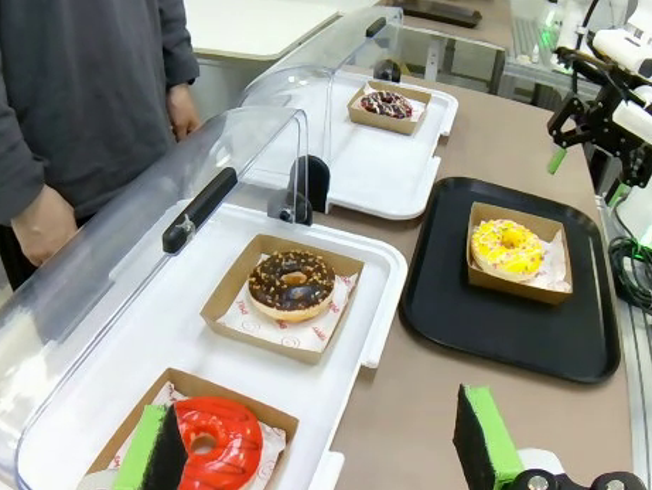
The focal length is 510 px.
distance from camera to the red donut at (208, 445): 38.7 cm.
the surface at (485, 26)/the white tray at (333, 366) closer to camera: The white tray at (333, 366).
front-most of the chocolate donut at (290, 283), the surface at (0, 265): The chocolate donut at (290, 283).
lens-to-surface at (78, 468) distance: 37.8 cm.
